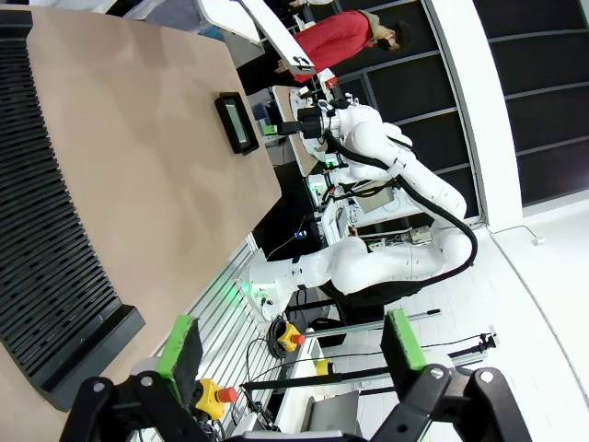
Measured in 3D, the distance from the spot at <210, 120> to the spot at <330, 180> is 138.3cm.
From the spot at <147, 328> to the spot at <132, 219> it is 17.6cm.
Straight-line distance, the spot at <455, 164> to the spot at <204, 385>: 495.1cm.
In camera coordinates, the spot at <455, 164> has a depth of 465.0cm.
